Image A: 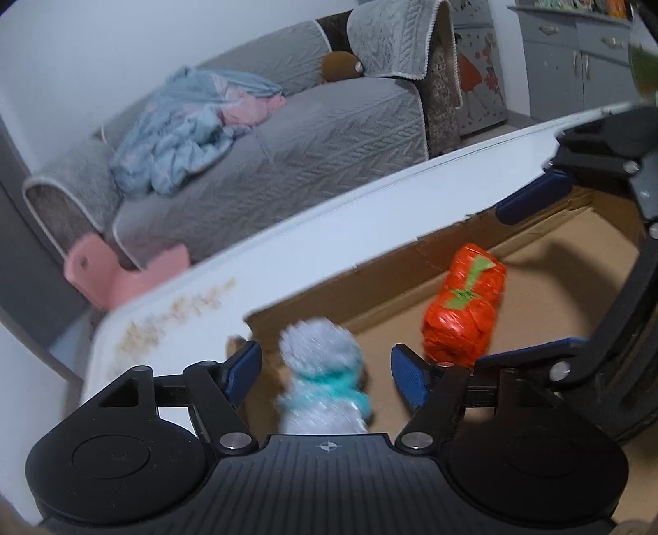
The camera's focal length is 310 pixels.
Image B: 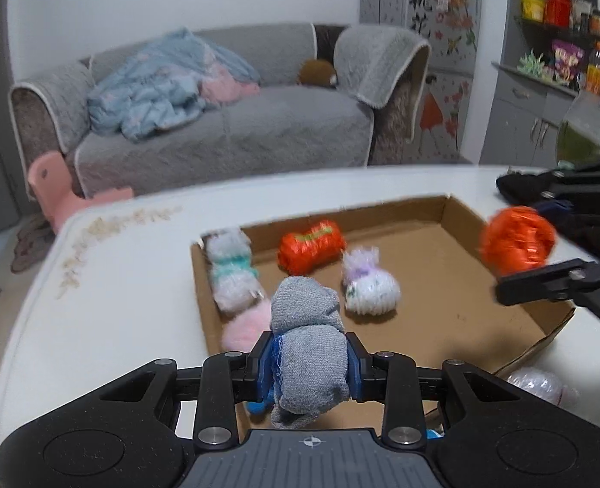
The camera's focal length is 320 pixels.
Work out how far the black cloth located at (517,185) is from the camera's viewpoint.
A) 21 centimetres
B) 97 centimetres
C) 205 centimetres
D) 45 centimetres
D) 45 centimetres
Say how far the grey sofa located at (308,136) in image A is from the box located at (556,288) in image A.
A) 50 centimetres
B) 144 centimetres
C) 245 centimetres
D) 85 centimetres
D) 85 centimetres
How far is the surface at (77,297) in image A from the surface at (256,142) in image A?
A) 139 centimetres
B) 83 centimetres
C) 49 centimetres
A) 139 centimetres
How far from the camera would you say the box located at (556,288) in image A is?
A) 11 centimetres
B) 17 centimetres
B) 17 centimetres
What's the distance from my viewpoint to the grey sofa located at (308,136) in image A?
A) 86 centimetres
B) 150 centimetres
A) 86 centimetres
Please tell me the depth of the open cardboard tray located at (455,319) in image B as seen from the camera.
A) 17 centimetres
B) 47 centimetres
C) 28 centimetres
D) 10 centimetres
C) 28 centimetres
